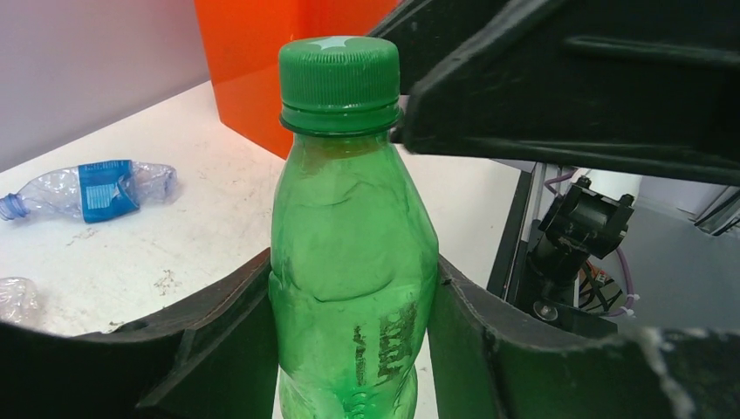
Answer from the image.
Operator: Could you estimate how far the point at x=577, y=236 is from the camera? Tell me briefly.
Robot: The distance between the lens and the point at x=577, y=236 is 42.8 centimeters.
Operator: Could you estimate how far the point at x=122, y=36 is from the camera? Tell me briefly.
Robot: The distance between the lens and the point at x=122, y=36 is 65.1 centimeters.
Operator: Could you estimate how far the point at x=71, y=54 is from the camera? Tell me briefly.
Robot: The distance between the lens and the point at x=71, y=54 is 58.9 centimeters.
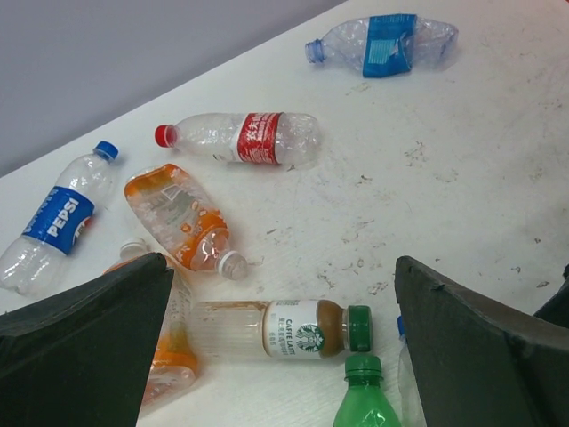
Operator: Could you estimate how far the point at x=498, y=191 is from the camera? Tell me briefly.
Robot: The distance between the lens and the point at x=498, y=191 is 39.8 centimeters.
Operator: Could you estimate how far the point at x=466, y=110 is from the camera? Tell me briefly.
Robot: The distance between the lens and the point at x=466, y=110 is 46.4 centimeters.
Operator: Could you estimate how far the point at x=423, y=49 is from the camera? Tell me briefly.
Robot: The distance between the lens and the point at x=423, y=49 is 50.9 centimeters.
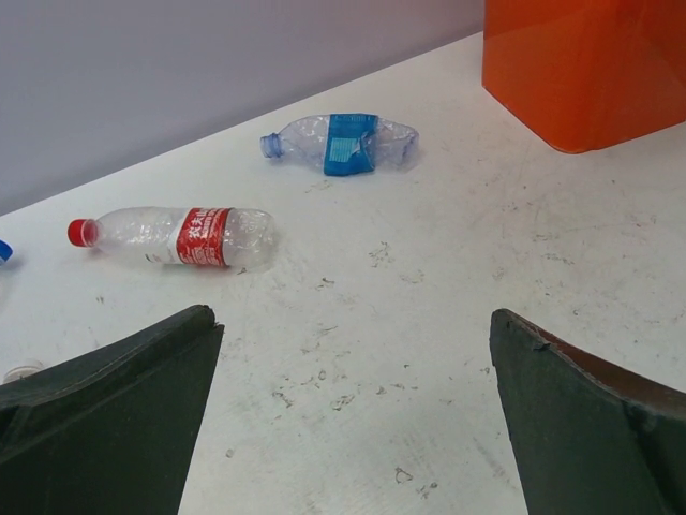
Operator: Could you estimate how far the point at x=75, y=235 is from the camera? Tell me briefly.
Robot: The distance between the lens and the point at x=75, y=235 is 52.9 centimeters.
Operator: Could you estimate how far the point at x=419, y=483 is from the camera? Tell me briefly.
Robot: The distance between the lens and the point at x=419, y=483 is 35.1 centimeters.
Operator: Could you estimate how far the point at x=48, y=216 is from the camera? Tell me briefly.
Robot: The distance between the lens and the point at x=48, y=216 is 61.6 centimeters.
